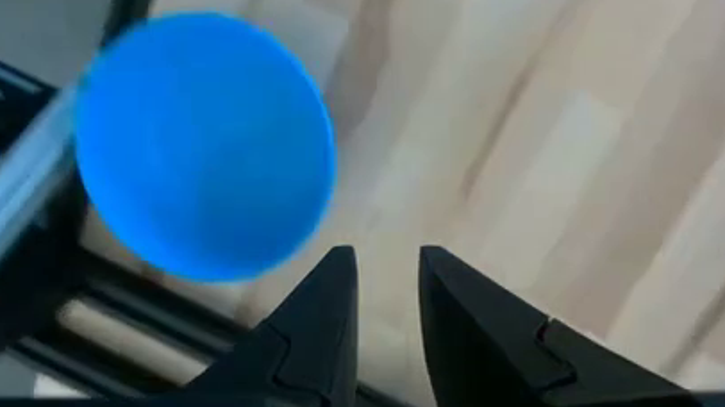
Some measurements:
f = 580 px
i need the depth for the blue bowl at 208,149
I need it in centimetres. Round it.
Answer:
28 centimetres
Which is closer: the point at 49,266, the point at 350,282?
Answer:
The point at 350,282
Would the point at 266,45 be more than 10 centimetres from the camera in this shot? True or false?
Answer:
True
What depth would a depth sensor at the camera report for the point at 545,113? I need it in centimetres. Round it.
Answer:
27 centimetres
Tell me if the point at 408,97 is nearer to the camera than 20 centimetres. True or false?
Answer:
False
